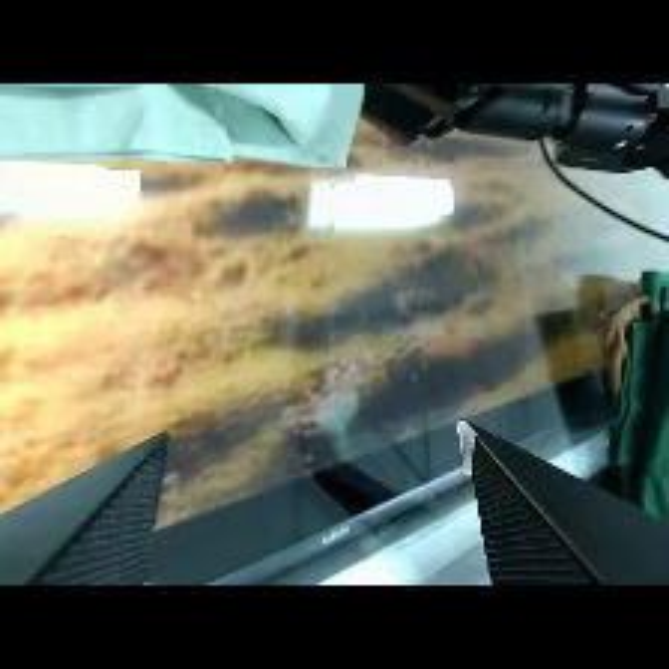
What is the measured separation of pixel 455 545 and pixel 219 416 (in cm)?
27.4

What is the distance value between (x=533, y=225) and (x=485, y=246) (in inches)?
3.70

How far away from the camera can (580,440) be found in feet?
2.602

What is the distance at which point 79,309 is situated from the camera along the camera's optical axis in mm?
365

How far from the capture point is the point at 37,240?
0.348 meters

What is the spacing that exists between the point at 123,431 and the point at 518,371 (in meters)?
0.432

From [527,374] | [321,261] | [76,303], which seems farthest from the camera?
[527,374]

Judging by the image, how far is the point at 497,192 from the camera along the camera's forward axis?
2.176 ft

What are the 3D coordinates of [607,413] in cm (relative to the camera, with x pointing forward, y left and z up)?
(84.0, -34.7, -8.0)

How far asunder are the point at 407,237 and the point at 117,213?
25.7 cm

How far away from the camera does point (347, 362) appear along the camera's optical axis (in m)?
0.516

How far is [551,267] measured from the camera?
0.742 m

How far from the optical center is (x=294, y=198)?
0.474 m

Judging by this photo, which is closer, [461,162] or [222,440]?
[222,440]

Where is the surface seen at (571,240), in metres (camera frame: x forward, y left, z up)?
(0.776, -0.282, 0.114)

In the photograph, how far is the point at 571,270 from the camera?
779 millimetres

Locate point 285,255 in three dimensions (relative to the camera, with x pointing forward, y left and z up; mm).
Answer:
(469, 17, 59)

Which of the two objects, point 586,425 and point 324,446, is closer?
point 324,446

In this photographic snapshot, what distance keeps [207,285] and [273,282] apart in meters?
0.053

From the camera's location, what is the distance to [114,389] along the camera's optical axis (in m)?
0.381

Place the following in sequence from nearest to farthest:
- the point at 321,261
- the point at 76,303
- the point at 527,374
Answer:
1. the point at 76,303
2. the point at 321,261
3. the point at 527,374

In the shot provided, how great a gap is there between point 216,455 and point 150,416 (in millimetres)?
54

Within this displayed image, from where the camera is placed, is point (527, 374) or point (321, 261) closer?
point (321, 261)
